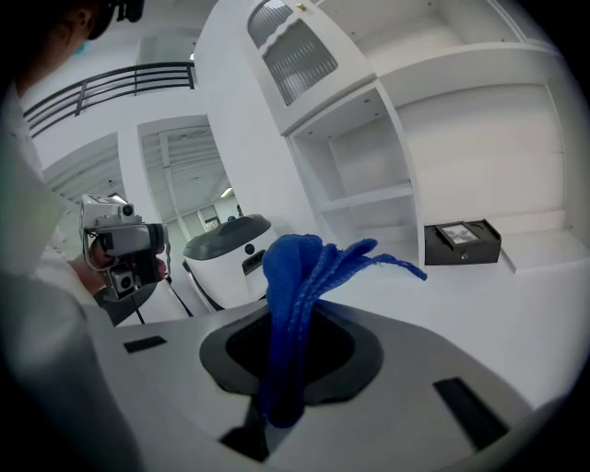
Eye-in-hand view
Operator: Give the depth of the cloth at (301, 276) relative to the camera. Use millimeters.
Robot: 97
Operator: Give the depth of the shelf at (374, 195) relative to the camera. Use millimeters.
Robot: 296
Operator: Give the depth of the spot at pixel (214, 133) relative to the camera. Use millimeters.
Robot: 1180
Operator: Give the depth of the spot at pixel (235, 137) relative to the camera. Use millimeters.
Robot: 971
Operator: Give the depth of the spot at pixel (312, 196) relative to the camera. Use millimeters.
Robot: 405
Operator: Give the depth of the spot at pixel (218, 124) relative to the camera. Use millimeters.
Robot: 1060
Operator: I need to know which of the spot at pixel (396, 294) and the spot at pixel (402, 164) is farther from the camera.
Robot: spot at pixel (402, 164)
Operator: How far away does the spot at pixel (373, 143) sit from the point where this was shot? Use millimeters.
Robot: 422
